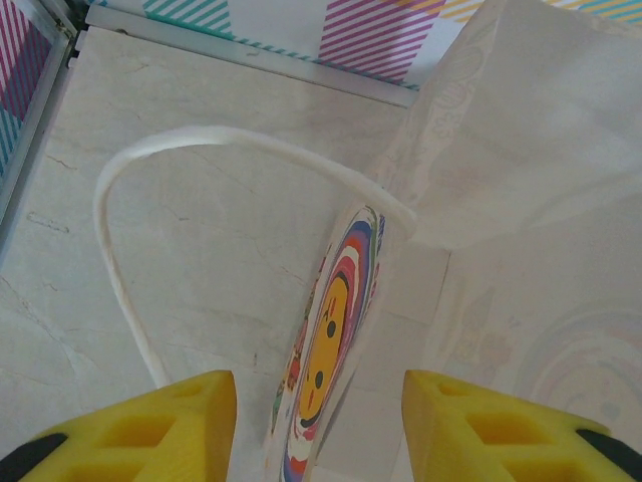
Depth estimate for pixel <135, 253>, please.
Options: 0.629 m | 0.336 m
0.336 m
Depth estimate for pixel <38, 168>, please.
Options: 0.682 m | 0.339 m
0.339 m
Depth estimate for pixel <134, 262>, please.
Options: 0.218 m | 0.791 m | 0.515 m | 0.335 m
0.335 m
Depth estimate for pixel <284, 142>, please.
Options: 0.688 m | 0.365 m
0.365 m
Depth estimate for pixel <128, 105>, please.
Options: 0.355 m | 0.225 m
0.355 m
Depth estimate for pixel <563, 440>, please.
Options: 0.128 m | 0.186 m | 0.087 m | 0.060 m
0.060 m
